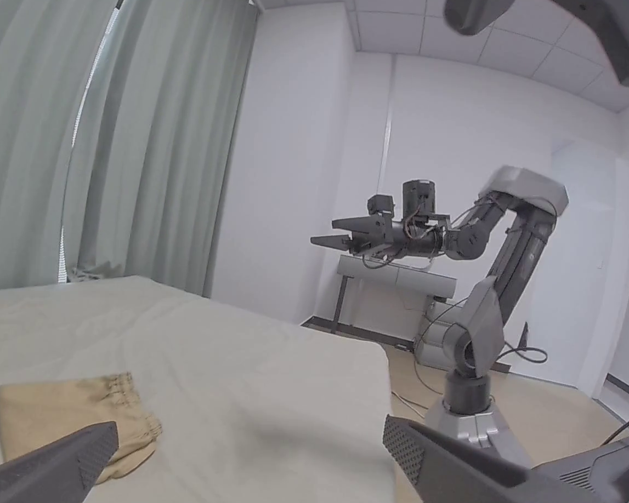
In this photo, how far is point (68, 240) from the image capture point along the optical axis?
1043 millimetres

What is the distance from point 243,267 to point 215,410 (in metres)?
1.814

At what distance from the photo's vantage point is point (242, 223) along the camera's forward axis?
2.266 meters

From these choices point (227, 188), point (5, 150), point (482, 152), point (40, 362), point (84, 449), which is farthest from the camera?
point (482, 152)

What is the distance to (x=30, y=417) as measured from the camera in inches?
9.27

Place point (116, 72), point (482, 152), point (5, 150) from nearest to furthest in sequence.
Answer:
point (5, 150)
point (116, 72)
point (482, 152)

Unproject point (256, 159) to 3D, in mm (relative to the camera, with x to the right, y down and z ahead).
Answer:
(-453, -761, 2270)

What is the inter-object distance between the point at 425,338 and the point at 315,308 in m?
1.041

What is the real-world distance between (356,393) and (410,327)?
7.247ft

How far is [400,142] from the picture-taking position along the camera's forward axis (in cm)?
281.2

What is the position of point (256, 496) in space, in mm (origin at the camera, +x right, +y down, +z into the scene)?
(-66, 356, 319)

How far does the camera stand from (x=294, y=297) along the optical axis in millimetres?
2235

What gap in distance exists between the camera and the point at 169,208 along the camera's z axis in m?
1.719

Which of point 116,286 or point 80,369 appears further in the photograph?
point 116,286

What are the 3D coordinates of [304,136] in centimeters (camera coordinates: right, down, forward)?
(-5.5, -92.6, 225.8)

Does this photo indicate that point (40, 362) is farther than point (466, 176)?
No

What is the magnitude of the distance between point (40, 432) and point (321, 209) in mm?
2292

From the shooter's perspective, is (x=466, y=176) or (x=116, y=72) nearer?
(x=116, y=72)

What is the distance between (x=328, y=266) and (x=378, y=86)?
76.85 inches

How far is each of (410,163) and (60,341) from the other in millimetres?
2992

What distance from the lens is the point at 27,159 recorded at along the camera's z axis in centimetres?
76.4

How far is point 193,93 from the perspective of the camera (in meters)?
1.686

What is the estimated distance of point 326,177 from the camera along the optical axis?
7.845 ft
